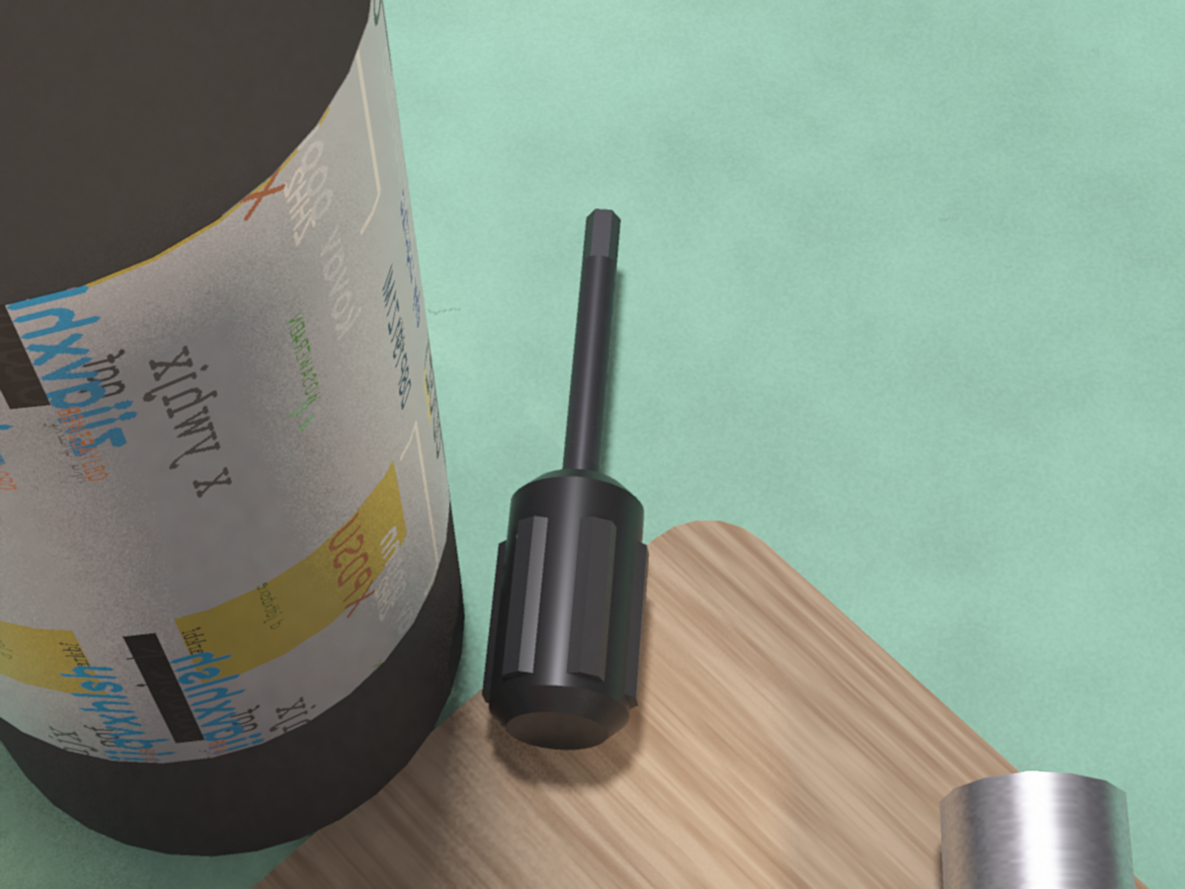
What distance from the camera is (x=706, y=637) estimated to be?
1.073 ft

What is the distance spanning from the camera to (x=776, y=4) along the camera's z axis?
392 mm

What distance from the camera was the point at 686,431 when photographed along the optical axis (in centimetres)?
34.7

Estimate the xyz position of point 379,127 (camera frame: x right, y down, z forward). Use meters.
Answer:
(-0.021, -0.032, 0.207)

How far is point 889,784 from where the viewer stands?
0.32 m

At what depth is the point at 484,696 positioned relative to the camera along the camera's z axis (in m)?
0.31

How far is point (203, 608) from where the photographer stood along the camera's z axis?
0.24 meters

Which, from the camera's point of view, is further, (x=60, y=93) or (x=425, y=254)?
(x=425, y=254)

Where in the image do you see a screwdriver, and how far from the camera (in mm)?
[573, 558], 309 mm

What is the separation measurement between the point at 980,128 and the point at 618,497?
11.1cm

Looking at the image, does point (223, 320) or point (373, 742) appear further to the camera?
point (373, 742)

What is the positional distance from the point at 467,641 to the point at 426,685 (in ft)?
0.08

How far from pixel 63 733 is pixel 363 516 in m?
0.06

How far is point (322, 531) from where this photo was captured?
0.24 m

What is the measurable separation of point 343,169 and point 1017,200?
0.20 metres

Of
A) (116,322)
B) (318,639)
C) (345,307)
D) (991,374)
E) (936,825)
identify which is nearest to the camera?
(116,322)

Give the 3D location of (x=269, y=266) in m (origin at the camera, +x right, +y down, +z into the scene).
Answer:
(-0.030, -0.017, 0.195)

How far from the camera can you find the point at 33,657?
0.809 ft
